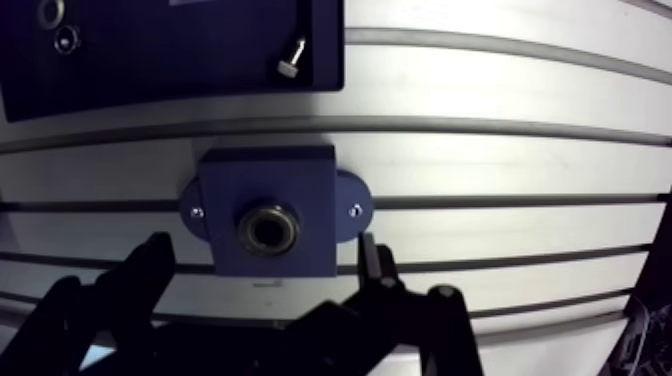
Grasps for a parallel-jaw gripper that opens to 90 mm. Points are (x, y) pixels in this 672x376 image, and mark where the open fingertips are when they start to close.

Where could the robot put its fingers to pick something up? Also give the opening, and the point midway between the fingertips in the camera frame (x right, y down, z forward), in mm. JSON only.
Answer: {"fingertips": [[75, 6], [75, 69]], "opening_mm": 39, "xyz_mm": [-153, -95, 175]}

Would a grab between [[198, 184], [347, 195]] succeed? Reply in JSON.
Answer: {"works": true}

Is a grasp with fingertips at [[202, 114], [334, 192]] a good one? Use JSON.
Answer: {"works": false, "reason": "finger_hits_object"}

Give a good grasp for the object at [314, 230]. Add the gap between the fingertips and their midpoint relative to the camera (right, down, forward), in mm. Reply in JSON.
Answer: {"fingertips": [[201, 210], [349, 209]], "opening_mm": 90, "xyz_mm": [-35, 7, 226]}

